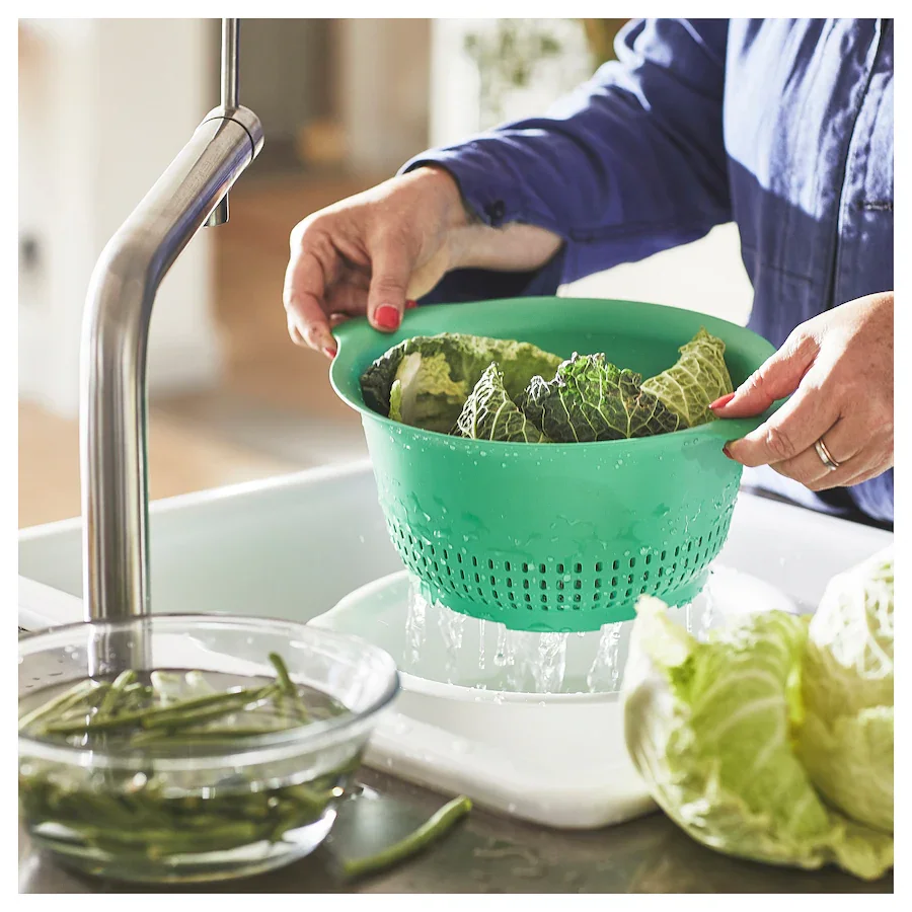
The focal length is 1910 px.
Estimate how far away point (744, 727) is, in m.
0.936
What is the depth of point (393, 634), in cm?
132.7
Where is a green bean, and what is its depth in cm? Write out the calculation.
Pixel: (410, 840)
Opposite edges: (349, 878), (471, 804)
Size in pixels = √((471 − 349)² + (878 − 804)²) = 143 px
Physical size ≈ 7.4 cm
Distance from the camera = focal length × physical size / size in pixels = 1910 × 7.4 / 143 = 98.8 cm
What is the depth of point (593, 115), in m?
1.688
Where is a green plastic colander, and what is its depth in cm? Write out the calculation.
Pixel: (555, 492)
Opposite edges: (376, 474), (738, 477)
Size in pixels = √((738 − 376)² + (477 − 474)²) = 362 px
Physical size ≈ 23.0 cm
Distance from the camera = focal length × physical size / size in pixels = 1910 × 23.0 / 362 = 121.4 cm
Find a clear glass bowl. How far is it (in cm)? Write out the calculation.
Pixel: (196, 779)
Opposite edges: (19, 791), (396, 691)
Size in pixels = √((396 − 19)² + (791 − 691)²) = 390 px
Physical size ≈ 19.3 cm
Distance from the camera = focal length × physical size / size in pixels = 1910 × 19.3 / 390 = 94.5 cm
